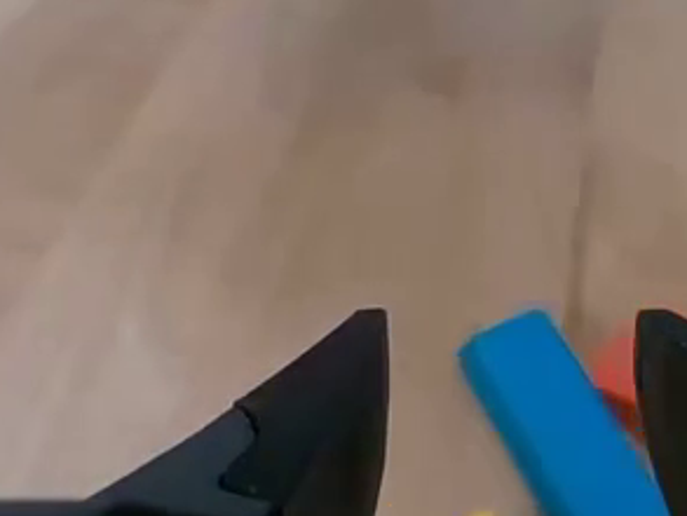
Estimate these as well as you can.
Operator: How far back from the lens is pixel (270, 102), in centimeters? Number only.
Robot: 24.4
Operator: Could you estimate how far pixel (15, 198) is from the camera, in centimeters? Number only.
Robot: 21.3
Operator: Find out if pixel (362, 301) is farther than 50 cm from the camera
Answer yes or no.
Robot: No.
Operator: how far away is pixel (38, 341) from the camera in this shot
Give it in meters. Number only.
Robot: 0.194
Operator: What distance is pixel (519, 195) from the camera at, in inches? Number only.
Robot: 9.5
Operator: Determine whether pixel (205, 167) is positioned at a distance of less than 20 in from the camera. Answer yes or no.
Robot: Yes.
